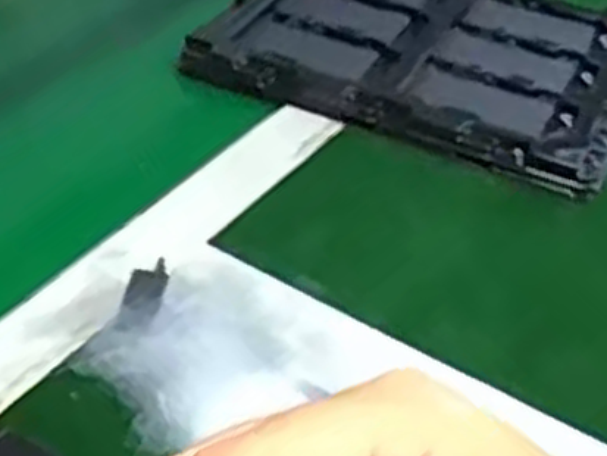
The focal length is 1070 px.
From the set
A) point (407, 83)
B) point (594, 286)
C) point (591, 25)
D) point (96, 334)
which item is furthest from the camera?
point (591, 25)

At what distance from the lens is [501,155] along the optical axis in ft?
2.129

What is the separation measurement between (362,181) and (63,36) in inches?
9.55

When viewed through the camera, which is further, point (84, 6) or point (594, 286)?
point (84, 6)

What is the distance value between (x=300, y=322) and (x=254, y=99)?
21.3 centimetres

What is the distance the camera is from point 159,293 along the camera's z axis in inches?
20.92

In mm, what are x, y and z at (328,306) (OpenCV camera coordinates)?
(12, 39, 530)

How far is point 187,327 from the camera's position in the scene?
1.680 feet

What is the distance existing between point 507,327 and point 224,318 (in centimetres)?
17.6

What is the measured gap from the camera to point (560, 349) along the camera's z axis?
1.936 ft

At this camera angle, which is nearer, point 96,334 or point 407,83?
point 96,334

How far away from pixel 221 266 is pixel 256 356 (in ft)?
0.217

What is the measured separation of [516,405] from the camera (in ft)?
1.654

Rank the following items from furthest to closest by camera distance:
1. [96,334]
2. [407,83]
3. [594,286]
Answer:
[407,83]
[594,286]
[96,334]

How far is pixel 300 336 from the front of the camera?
0.514 metres

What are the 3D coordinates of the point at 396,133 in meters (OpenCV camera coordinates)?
(0.057, -0.058, 0.664)

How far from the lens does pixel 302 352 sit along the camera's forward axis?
50.8cm

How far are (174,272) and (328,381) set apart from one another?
10.3 centimetres

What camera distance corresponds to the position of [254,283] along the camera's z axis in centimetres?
54.4

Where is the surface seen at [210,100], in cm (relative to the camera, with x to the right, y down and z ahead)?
(-6.0, -8.2, 69.9)

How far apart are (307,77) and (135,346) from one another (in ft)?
0.834

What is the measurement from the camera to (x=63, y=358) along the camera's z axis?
0.493 metres
